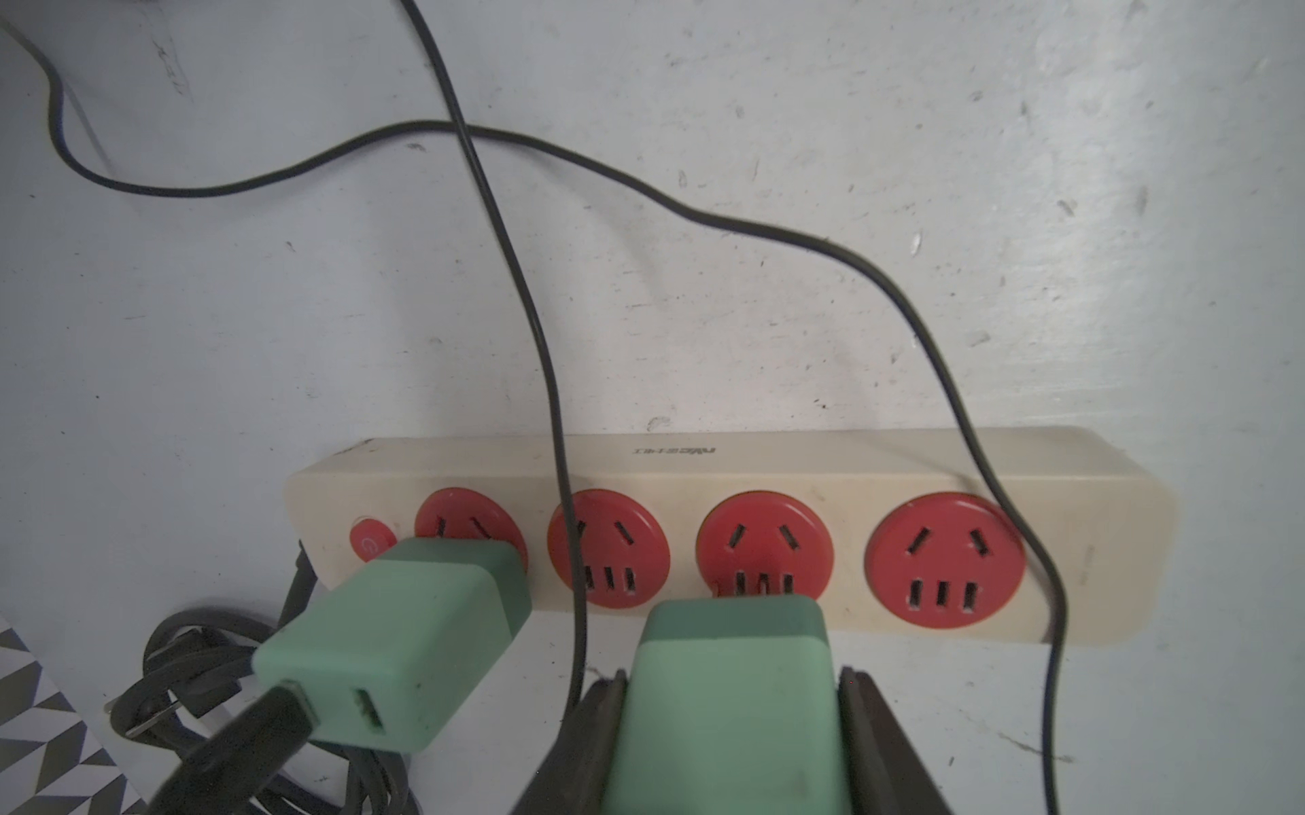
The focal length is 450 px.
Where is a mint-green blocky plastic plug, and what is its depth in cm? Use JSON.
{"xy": [391, 646], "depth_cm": 9.8}
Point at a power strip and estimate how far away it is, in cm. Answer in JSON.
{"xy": [709, 513], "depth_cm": 11.8}
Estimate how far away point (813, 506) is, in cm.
11.3
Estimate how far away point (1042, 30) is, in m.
0.099
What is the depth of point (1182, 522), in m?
0.128
